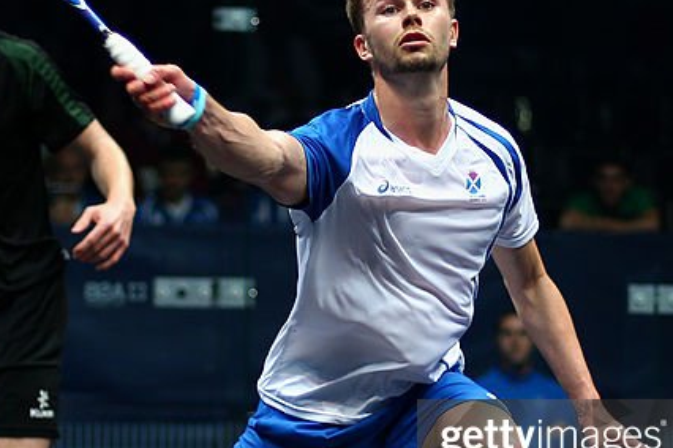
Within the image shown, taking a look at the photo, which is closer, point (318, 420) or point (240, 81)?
point (318, 420)

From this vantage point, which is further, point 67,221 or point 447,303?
point 67,221

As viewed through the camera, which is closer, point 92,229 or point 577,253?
point 92,229

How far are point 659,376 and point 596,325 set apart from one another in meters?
0.26

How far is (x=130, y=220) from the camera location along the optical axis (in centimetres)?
374

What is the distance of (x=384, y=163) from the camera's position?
3216mm

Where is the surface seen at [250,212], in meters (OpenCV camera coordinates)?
(-0.26, -0.04, 6.28)

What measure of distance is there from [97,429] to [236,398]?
425mm

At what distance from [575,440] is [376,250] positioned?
10.5 ft

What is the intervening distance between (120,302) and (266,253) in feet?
1.51

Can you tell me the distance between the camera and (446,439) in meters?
3.27

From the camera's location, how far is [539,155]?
6.52 m

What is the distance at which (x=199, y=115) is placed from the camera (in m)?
2.66

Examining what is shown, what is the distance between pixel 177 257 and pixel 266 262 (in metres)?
0.27

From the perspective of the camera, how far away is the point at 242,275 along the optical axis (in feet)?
20.3

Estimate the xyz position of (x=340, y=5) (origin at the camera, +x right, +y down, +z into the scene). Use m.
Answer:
(0.01, -0.67, 6.41)

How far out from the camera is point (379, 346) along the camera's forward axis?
129 inches

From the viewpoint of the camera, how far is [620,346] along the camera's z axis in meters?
6.40

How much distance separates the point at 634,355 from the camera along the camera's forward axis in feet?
21.0

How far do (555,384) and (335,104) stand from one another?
3.65 feet

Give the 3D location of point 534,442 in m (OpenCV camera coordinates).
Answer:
(0.60, 0.66, 6.25)
